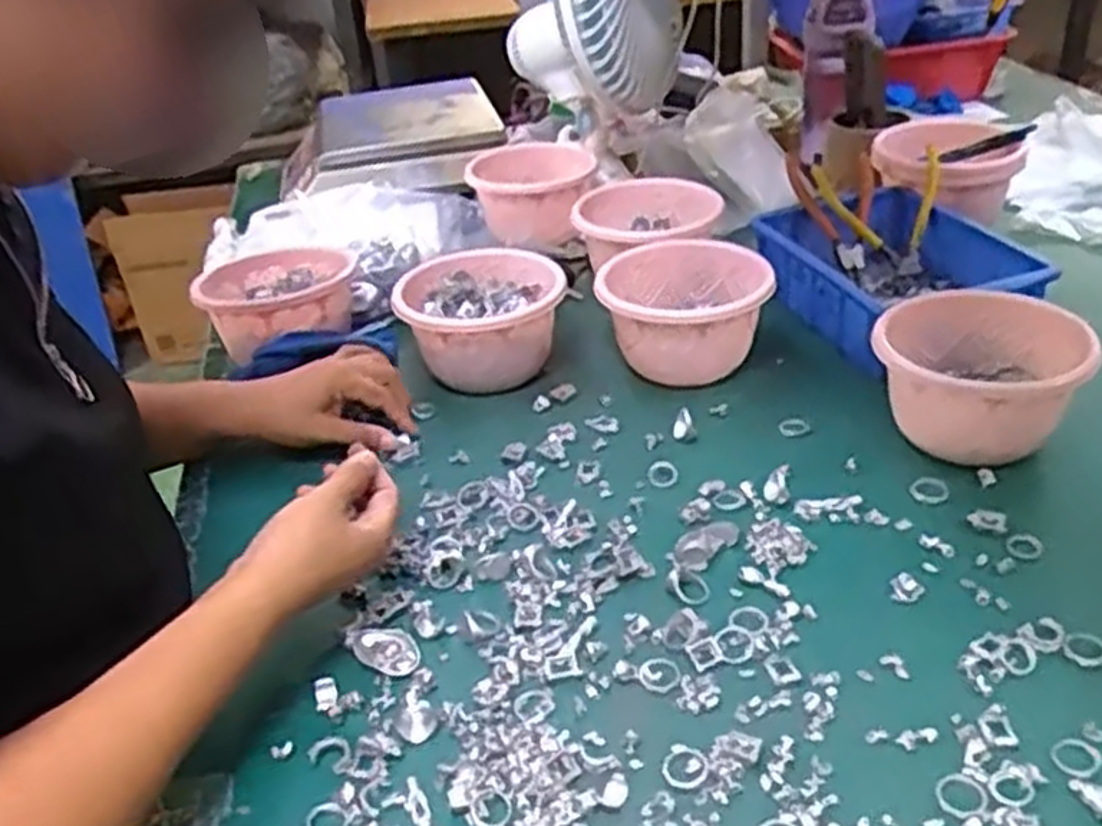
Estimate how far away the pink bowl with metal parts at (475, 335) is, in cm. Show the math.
Endpoints: (390, 297), (564, 297)
Actual size ≈ 15.7 cm
Size in pixels = 564 - 390 = 174 px
Focal length ≈ 1010 px
Distance from the camera = focal length * actual size / size in pixels = 1010 * 15.7 / 174 = 91.1 cm
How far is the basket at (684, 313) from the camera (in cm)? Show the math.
Endpoints: (592, 288), (776, 288)
Actual size ≈ 16.1 cm
Size in pixels = 776 - 592 = 184 px
Distance from the camera = focal length * actual size / size in pixels = 1010 * 16.1 / 184 = 88.4 cm
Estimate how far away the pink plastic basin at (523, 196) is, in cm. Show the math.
Endpoints: (464, 178), (596, 178)
Actual size ≈ 15.3 cm
Size in pixels = 596 - 464 = 132 px
Distance from the camera = focal length * actual size / size in pixels = 1010 * 15.3 / 132 = 117.1 cm
